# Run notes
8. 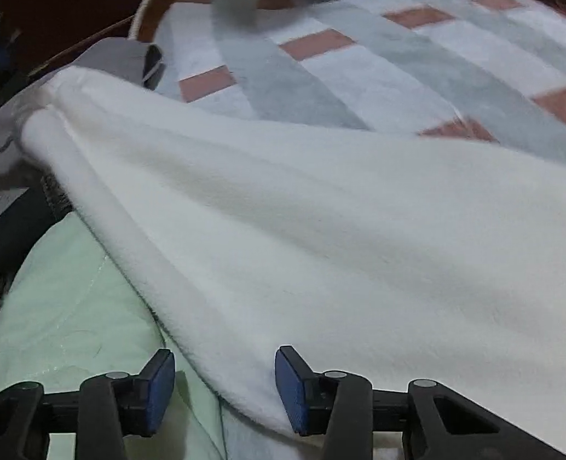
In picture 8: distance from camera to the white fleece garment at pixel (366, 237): 167 mm
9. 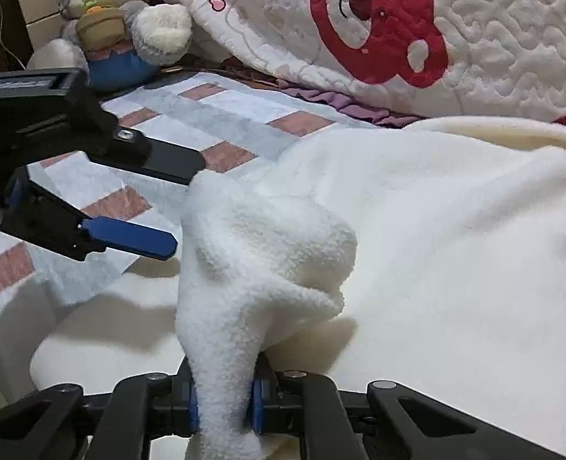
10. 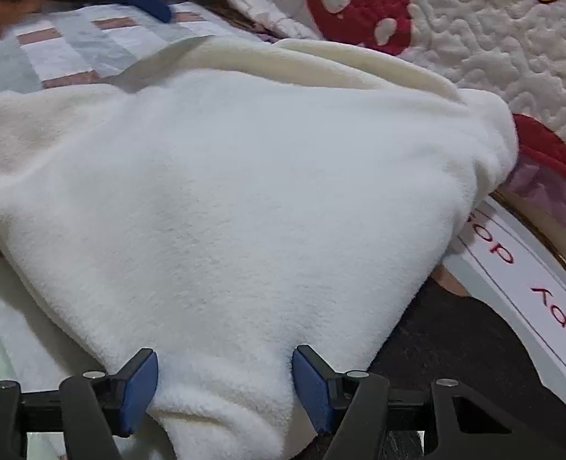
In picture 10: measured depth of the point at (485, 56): 392 mm
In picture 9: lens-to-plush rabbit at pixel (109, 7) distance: 646 mm
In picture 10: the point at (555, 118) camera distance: 349 mm
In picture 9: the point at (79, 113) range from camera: 146 mm
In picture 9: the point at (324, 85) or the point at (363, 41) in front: The point at (363, 41)
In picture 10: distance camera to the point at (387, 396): 89 mm
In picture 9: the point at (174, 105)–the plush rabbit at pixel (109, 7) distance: 259 mm
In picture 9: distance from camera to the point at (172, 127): 560 mm
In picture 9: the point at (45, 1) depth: 717 mm
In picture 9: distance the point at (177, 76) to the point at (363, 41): 438 mm
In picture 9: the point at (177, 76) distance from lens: 783 mm
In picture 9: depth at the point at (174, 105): 639 mm
